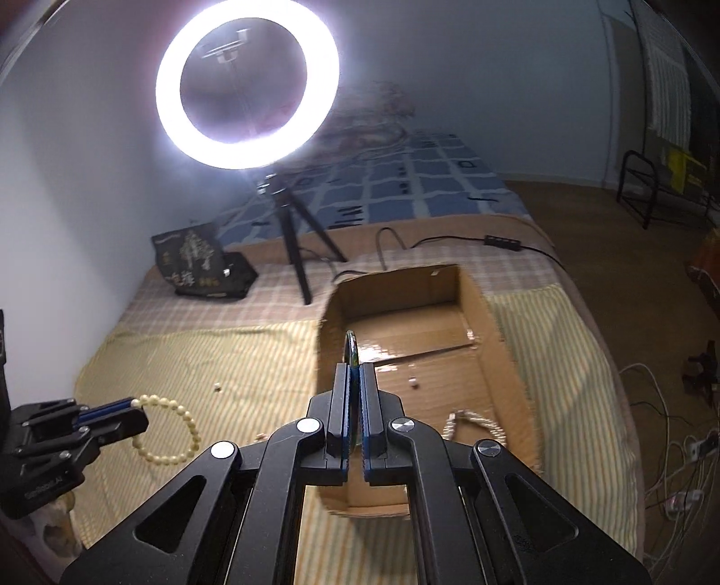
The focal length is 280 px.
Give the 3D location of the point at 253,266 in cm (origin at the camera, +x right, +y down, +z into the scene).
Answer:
(-20.8, -6.7, 54.6)

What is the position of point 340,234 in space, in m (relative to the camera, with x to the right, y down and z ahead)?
(-0.027, -0.132, 0.560)

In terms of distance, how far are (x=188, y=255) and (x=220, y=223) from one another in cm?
46.3

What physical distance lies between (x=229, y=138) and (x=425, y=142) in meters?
1.082

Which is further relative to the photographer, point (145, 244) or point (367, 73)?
point (367, 73)

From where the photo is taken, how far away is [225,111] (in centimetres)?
28.0

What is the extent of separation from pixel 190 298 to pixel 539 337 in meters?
0.619

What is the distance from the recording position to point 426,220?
539mm

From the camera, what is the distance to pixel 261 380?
33.3 cm

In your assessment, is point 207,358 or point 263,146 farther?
point 207,358

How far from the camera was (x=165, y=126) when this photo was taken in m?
0.273

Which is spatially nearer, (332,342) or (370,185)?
(332,342)

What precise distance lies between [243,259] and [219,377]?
222 millimetres

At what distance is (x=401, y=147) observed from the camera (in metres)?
1.001

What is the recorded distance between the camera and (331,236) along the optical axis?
1.837 feet

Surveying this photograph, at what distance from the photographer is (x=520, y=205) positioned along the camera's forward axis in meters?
0.551

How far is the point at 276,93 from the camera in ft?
0.878
